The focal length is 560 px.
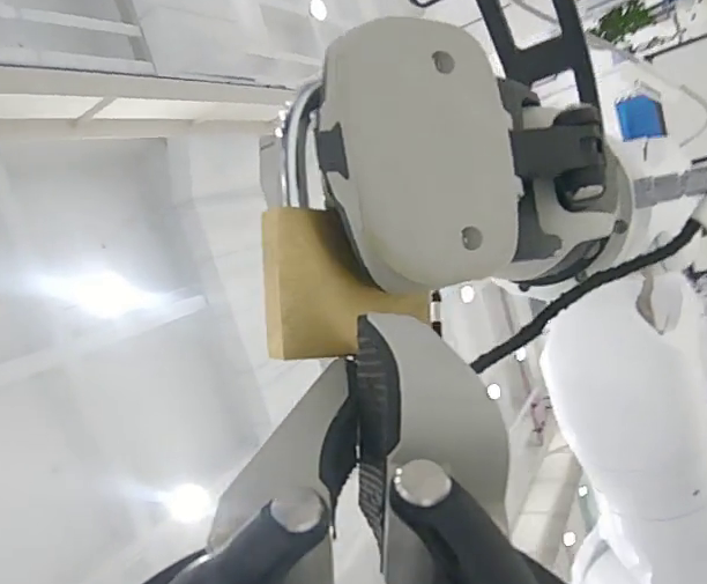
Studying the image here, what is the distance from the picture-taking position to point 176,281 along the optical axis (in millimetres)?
3690

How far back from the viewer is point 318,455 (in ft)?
0.327

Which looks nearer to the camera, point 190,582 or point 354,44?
point 190,582

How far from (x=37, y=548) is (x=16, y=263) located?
1534 mm

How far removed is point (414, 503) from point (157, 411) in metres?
3.578

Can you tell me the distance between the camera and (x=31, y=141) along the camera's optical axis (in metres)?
2.970

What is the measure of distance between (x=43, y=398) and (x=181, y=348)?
934 mm

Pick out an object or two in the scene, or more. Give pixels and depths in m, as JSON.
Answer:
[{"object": "brass padlock", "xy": [300, 286], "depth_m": 0.120}]

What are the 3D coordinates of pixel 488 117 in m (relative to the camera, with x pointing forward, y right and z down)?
(0.131, 0.031, -0.039)

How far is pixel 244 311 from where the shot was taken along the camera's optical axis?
12.823ft

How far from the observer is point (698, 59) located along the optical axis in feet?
5.892

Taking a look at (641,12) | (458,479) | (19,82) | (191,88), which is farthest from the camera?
(641,12)

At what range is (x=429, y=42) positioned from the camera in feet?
0.420

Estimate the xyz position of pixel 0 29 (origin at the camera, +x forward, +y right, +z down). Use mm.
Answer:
(3112, -1984, -1491)

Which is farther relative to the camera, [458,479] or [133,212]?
[133,212]

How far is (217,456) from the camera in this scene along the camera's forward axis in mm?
3612

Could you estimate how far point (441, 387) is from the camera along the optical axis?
0.101m

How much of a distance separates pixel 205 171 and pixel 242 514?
13.111ft
